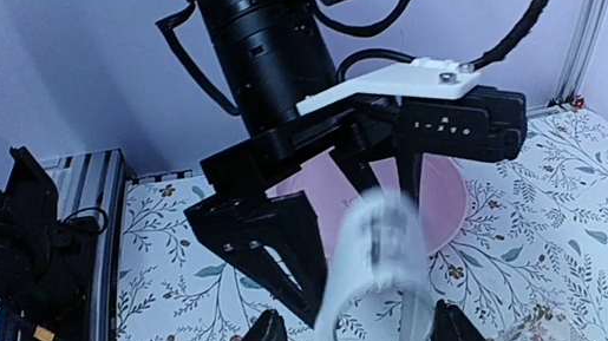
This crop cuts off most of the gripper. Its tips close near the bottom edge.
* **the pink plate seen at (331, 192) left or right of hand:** left
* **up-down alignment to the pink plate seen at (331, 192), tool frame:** 164 mm down
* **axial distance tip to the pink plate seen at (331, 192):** 287 mm
